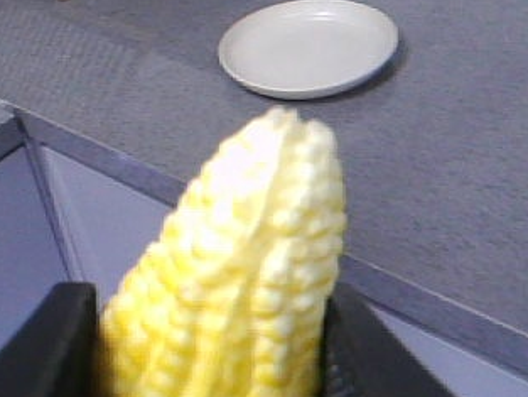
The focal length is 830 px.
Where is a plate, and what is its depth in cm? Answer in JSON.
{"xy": [304, 48], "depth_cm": 94.6}
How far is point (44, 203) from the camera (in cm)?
107.8
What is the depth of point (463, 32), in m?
0.931
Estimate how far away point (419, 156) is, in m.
0.775
